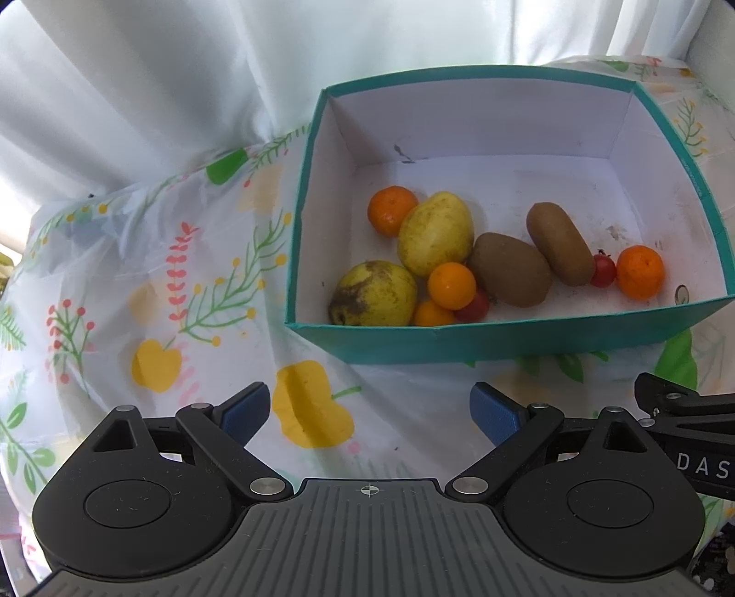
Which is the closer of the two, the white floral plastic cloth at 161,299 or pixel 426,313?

pixel 426,313

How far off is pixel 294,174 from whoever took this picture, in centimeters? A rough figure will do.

~36 centimeters

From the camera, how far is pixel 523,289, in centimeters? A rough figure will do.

~23 centimeters

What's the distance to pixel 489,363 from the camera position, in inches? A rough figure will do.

~10 inches

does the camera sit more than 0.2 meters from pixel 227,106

yes

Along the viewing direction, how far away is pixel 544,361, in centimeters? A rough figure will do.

~24 centimeters

